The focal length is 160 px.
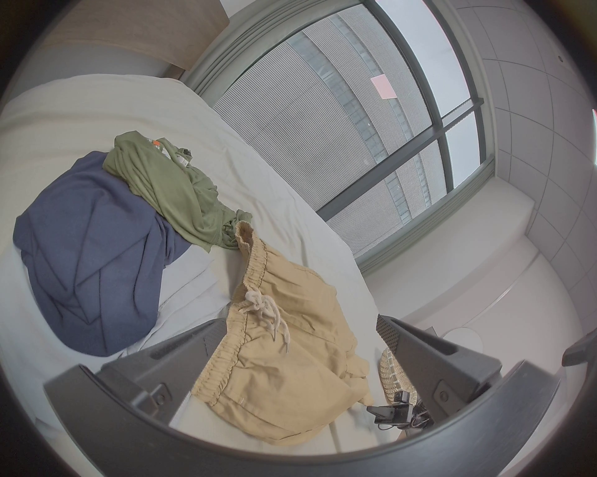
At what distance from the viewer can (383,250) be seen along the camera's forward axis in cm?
186.2

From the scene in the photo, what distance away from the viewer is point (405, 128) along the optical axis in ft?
4.011

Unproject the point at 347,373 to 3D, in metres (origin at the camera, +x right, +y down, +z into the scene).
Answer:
(0.109, 0.301, 0.283)

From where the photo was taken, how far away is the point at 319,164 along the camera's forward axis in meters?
1.395

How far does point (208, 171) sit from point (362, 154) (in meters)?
1.451

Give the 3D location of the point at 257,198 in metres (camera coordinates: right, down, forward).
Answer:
(-0.132, -0.131, 0.505)

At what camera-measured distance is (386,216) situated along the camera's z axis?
1762 mm

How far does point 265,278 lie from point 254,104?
1380mm

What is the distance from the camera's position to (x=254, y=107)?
1.021 m

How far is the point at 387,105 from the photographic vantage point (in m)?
1.079

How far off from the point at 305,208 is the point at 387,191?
41.97 inches

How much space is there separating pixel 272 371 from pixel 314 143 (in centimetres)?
150.0

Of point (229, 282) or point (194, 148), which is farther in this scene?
point (194, 148)

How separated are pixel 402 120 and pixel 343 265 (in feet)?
5.025

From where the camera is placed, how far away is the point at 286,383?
14.3 centimetres

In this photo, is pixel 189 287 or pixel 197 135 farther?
pixel 197 135

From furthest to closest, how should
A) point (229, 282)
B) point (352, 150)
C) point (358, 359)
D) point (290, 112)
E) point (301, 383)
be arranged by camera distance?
1. point (352, 150)
2. point (290, 112)
3. point (358, 359)
4. point (229, 282)
5. point (301, 383)

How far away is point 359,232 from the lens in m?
1.854

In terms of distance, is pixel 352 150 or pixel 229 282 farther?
pixel 352 150

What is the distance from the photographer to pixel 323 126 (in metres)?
1.185

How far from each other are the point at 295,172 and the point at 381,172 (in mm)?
834

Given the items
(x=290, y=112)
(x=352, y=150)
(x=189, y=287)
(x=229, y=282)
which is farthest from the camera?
(x=352, y=150)

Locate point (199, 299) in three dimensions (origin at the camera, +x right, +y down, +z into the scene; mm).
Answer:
(-131, 80, 184)
